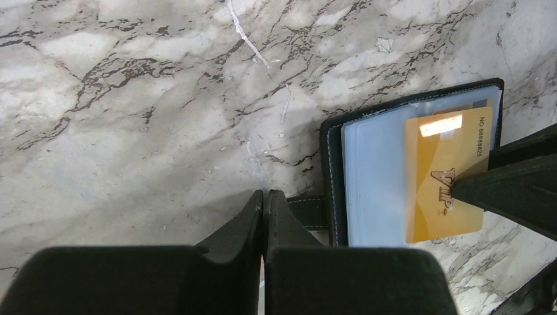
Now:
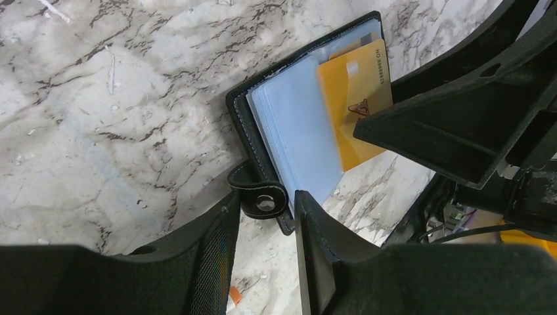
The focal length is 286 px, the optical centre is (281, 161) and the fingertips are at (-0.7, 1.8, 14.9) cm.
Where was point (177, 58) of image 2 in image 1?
[336, 97]
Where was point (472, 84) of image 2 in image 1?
out of view
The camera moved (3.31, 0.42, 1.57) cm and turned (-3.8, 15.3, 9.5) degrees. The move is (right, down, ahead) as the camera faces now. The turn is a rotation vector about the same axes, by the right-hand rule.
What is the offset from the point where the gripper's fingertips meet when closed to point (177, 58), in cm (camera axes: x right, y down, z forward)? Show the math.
In image 1: (336, 97)
Lens distortion: small
Without the rotation = (336, 97) rotated by (3.8, -15.3, -9.5) degrees = (247, 76)
Disparity in x = 247 − 177 = 70 px
Pixels from centre = 247 − 281 = -34 px
Depth = (focal length × move right − pixels from centre × move ahead) ÷ disparity = (286 × 3.31 − (-34) × 1.57) ÷ 70 = (946.66 − (-53.38)) ÷ 70 = 1000.04 ÷ 70 = 14.3 cm
Right of the camera = (x − centre x) × depth ÷ focal length = (177 − 281) × 14.3 ÷ 286 = -5.2 cm
Down from the camera = (y − centre y) × depth ÷ focal length = (58 − 161) × 14.3 ÷ 286 = -5.2 cm
Offset = (right, down, depth) − fingertips = (-5.2, -5.2, 14.3) − (-0.7, 1.8, 14.9) = (-4.5, -7.0, -0.6) cm
Between the fingers? no
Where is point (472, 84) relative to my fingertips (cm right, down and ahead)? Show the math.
In image 1: out of view, so can't triangulate
Estimated depth ≈ 14.5 cm
Right of the camera = (x − centre x) × depth ÷ focal length = (472 − 281) × 14.5 ÷ 286 = 9.7 cm
Down from the camera = (y − centre y) × depth ÷ focal length = (84 − 161) × 14.5 ÷ 286 = -3.9 cm
Offset = (right, down, depth) − fingertips = (9.7, -3.9, 14.5) − (-0.7, 1.8, 14.9) = (10.4, -5.7, -0.4) cm
Between the fingers? no
